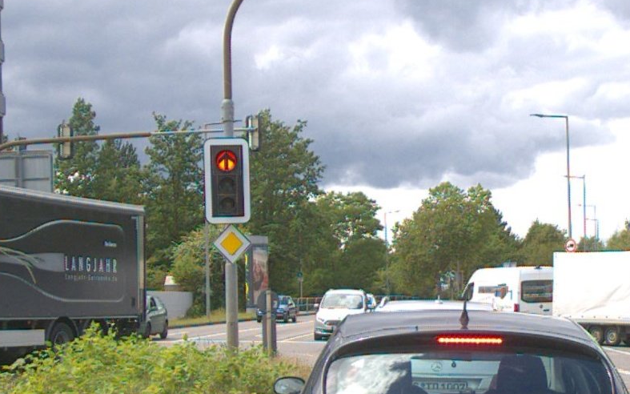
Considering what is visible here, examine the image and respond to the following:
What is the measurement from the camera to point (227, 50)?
1890 cm

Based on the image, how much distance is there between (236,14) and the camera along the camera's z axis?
18947mm

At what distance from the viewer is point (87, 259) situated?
91.1ft

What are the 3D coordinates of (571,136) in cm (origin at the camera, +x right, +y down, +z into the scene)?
(1311, -296, 6581)

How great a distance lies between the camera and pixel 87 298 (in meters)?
27.5

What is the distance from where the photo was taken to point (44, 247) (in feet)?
86.1

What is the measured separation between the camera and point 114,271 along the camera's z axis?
94.1 ft

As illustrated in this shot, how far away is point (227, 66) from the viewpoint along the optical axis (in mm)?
18898

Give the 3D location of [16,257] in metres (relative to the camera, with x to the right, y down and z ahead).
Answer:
(-5.70, 1.12, 25.39)

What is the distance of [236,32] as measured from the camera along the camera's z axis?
19.0 metres

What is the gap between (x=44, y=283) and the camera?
2618 centimetres
